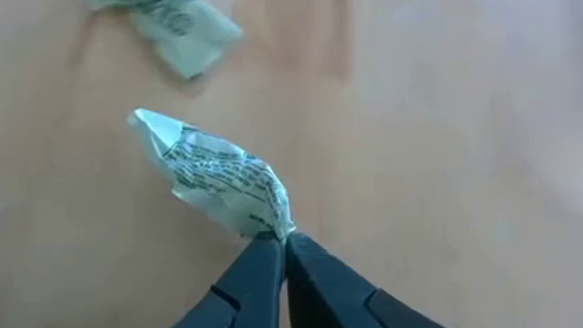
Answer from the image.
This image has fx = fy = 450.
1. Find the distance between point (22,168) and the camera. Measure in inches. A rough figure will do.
5 in
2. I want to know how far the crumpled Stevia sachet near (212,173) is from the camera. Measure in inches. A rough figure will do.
4 in
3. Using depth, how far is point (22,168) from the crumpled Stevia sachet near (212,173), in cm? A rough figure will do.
5 cm
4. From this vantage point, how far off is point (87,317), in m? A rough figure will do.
0.10 m
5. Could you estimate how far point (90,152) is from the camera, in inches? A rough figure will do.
5 in
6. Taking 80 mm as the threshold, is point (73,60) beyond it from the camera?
yes
